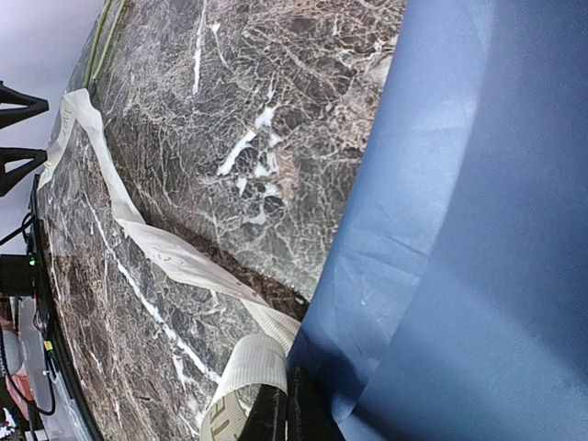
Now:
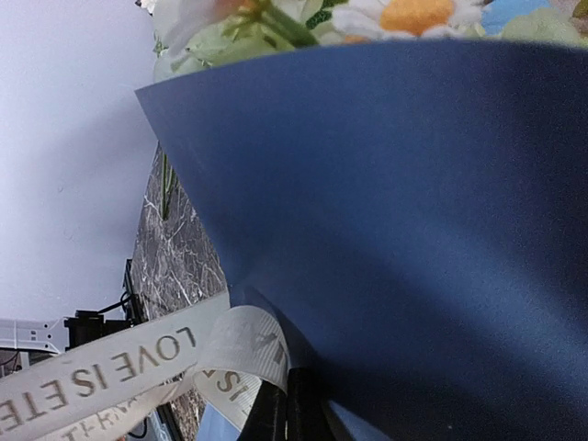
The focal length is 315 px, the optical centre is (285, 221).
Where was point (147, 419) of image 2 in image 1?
[53, 384]
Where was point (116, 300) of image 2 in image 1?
[16, 228]
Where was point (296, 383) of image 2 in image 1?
on the gripper
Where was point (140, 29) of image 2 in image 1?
out of view
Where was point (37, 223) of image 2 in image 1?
out of view
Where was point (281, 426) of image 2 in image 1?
on the gripper
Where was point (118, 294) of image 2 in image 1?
[23, 218]
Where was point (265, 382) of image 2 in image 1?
on the gripper
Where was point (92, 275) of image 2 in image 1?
out of view
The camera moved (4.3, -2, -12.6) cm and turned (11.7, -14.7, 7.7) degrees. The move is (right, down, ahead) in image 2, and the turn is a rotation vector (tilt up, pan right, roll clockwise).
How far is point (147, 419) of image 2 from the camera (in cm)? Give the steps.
Same point in image 1: (53, 384)
Lens distortion: too large to triangulate
Estimated depth ≈ 48.2 cm
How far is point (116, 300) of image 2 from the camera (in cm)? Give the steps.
Same point in image 1: (16, 228)
Lens distortion: too large to triangulate
Estimated depth ≈ 72.2 cm
